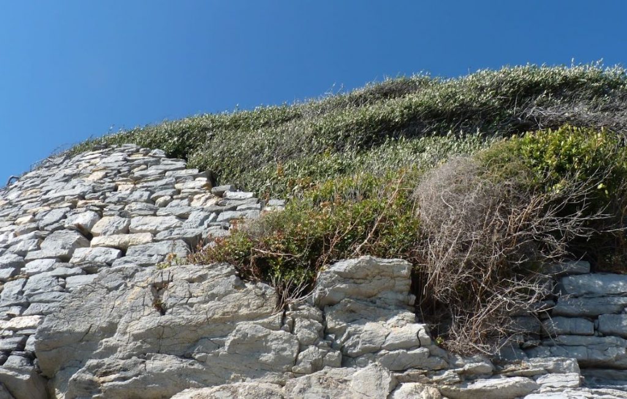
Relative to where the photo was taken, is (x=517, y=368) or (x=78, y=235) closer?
(x=517, y=368)

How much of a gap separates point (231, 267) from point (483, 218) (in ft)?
7.73

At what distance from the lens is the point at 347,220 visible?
562 centimetres

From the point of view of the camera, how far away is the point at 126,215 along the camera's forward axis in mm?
7320

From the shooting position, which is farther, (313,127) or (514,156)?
(313,127)

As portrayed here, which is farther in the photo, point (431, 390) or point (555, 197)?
point (555, 197)

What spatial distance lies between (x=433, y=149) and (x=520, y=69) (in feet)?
11.8

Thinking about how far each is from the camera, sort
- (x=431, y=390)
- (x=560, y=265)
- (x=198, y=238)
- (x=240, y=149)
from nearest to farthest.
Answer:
(x=431, y=390) < (x=560, y=265) < (x=198, y=238) < (x=240, y=149)

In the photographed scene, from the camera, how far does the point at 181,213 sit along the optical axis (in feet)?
23.3

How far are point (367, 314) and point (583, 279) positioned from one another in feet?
6.67

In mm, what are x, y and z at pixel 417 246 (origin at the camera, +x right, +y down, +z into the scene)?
(956, 437, 5395)

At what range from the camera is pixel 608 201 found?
5.80 meters

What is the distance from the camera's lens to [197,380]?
15.1 feet

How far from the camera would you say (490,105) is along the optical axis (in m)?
9.81

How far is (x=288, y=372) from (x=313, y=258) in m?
1.22

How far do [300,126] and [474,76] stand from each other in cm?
358

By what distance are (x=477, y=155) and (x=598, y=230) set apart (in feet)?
4.58

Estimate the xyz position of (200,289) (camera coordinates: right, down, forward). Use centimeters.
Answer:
(-99, 78, 511)

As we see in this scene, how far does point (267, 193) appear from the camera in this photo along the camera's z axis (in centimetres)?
771

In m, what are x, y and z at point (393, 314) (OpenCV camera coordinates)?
(0.65, 0.95, 4.80)

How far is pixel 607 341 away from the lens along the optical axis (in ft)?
15.6

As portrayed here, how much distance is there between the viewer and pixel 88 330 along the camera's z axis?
4992 millimetres

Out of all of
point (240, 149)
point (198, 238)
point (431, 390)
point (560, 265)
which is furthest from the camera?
point (240, 149)
